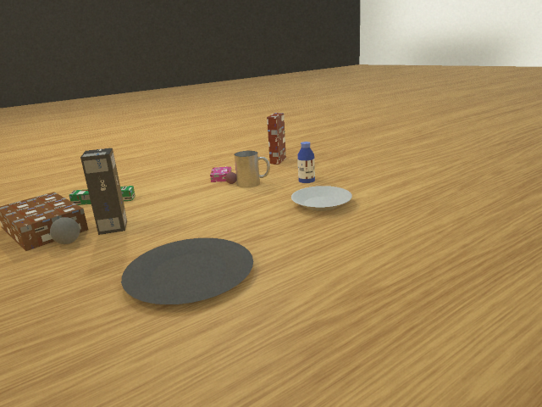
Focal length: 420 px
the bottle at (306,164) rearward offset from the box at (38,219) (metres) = 0.30
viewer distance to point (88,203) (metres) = 1.31
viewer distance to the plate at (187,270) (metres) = 0.88
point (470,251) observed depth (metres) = 0.89
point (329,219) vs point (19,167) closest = point (329,219)
